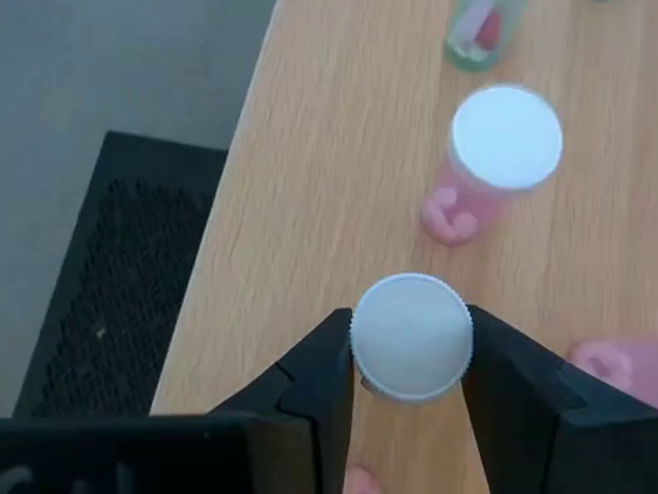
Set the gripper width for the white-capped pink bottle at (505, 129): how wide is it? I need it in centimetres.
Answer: 2.2 centimeters
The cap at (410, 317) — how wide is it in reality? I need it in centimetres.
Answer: 2.5 centimeters
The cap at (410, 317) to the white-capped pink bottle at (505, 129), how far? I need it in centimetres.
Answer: 5.0 centimeters
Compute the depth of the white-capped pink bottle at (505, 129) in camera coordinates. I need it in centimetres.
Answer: 10.4 centimeters
